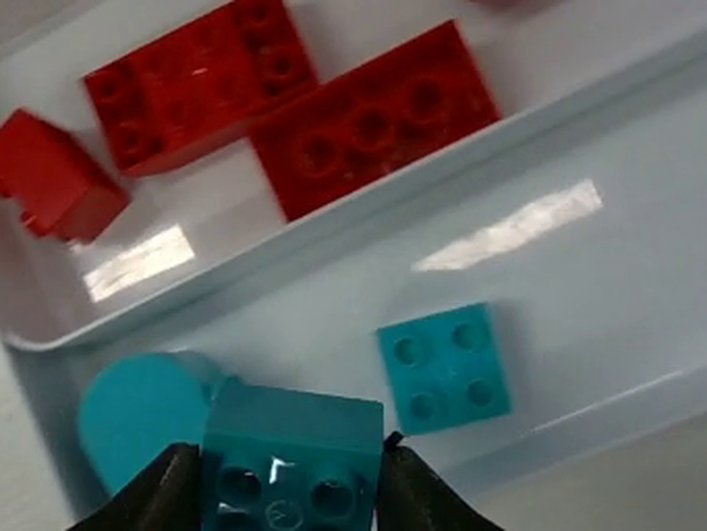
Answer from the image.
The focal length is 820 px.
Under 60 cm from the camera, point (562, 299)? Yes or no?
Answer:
yes
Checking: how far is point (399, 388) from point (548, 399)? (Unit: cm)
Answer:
4.5 cm
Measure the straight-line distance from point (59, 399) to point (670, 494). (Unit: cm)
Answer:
17.9 cm
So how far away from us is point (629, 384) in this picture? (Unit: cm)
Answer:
23.5 cm
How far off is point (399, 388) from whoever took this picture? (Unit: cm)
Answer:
22.5 cm
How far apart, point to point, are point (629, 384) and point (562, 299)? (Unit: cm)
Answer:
3.0 cm
